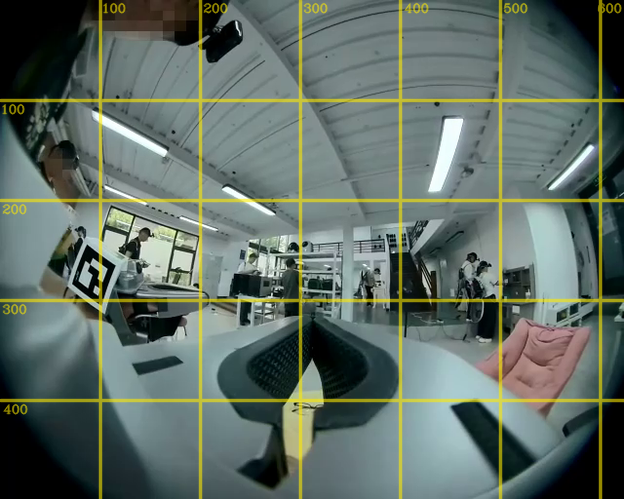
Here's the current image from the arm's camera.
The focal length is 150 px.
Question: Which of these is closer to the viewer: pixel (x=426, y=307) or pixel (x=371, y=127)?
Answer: The nearer to the camera, of pixel (x=426, y=307) and pixel (x=371, y=127), is pixel (x=371, y=127).

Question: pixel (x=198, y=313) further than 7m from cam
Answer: No.

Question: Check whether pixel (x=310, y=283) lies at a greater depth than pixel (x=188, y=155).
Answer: Yes.

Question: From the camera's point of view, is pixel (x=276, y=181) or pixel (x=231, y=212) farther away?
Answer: Between pixel (x=231, y=212) and pixel (x=276, y=181), the more distant from the lens is pixel (x=231, y=212).

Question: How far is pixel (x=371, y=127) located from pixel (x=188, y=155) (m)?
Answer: Measured point to point, pixel (x=371, y=127) and pixel (x=188, y=155) are 2.67m apart.

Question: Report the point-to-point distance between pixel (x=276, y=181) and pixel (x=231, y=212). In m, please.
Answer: As the crow flies, pixel (x=276, y=181) to pixel (x=231, y=212) is 2.14m.

